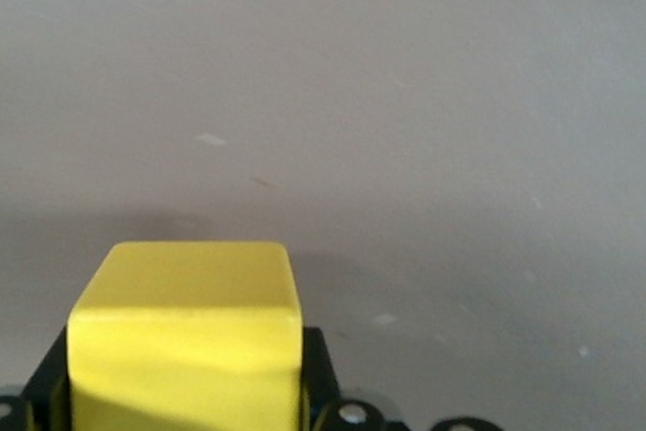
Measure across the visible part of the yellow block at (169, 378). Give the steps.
Actual span ~ 4.9 cm
Opposite edges: (71, 378), (299, 378)
Span in pixels = 299 - 71 = 228 px
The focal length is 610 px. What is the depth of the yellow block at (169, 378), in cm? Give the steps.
Distance = focal length * actual span / span in pixels = 610 * 4.9 / 228 = 13.1 cm
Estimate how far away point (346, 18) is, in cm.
20.7
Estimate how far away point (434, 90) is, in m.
0.21
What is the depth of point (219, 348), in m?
0.13
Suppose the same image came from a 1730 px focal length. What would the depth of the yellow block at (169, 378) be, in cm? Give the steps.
Distance = focal length * actual span / span in pixels = 1730 * 4.9 / 228 = 37.2 cm
